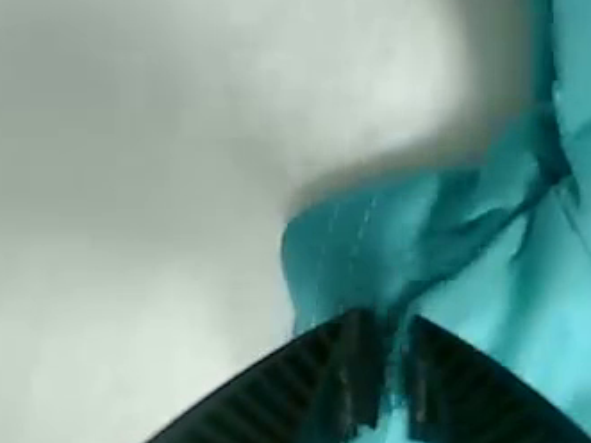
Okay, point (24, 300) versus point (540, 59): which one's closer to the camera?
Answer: Point (540, 59).
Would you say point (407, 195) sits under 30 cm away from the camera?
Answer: Yep.
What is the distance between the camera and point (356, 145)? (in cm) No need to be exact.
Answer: About 14 cm.
